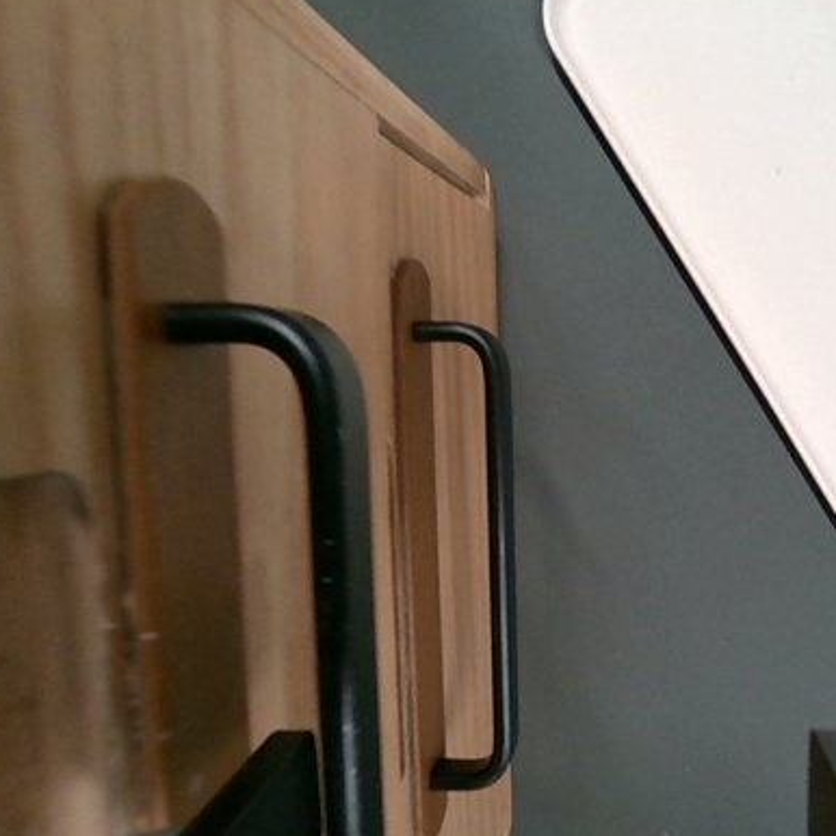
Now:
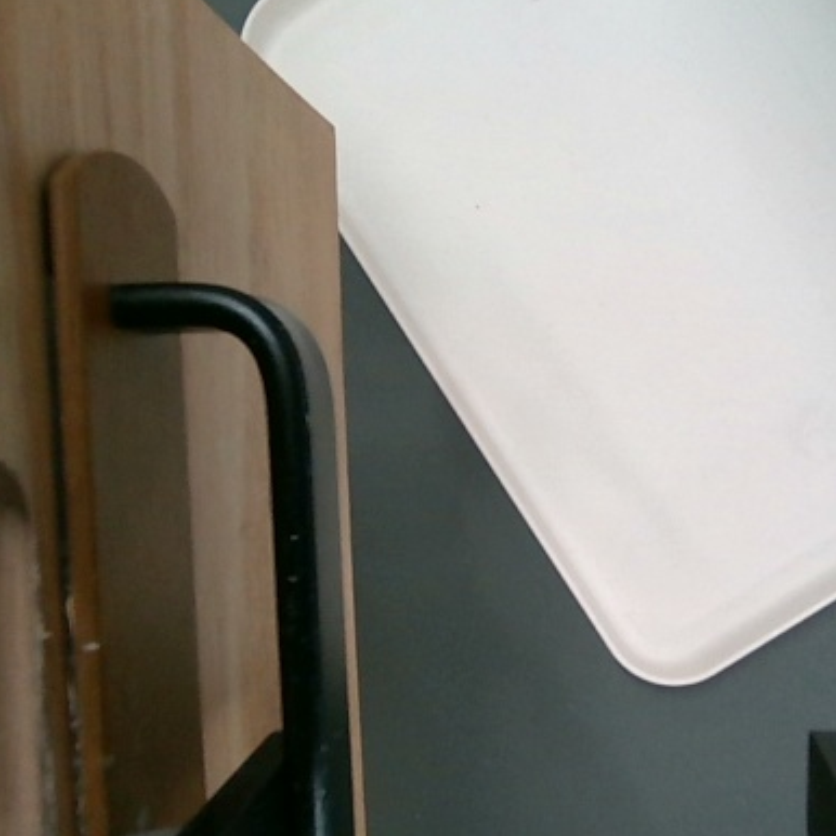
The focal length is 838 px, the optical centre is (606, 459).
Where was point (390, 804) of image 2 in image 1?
[660, 759]
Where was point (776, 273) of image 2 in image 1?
out of view
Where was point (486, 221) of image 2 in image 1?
[788, 185]
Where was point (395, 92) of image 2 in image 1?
[699, 50]
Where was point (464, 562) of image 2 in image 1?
[748, 526]
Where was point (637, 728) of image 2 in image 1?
out of view
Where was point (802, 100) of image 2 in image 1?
out of view
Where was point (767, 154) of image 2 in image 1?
out of view
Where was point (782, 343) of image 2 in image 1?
out of view
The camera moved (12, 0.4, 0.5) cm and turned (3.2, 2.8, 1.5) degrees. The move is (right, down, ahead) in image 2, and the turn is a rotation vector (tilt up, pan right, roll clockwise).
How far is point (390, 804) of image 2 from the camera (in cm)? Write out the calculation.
Same point in image 1: (660, 759)
Lens distortion: small
Corrected for the turn = (660, 759) rotated by (-3.2, -2.8, -1.5) degrees = (628, 811)
Shift in x = 628 - 390 = 238 px
Pixels from centre = 628 - 606 = 22 px
Depth = (focal length * move right - pixels from centre * move ahead) / shift = (838 * 12 - 22 * 0.5) / 238 = (10056 - 11) / 238 = 10045 / 238 = 42.2 cm
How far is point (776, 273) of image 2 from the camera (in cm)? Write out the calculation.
Same point in image 1: out of view, so can't triangulate
Estimated depth ≈ 38.6 cm
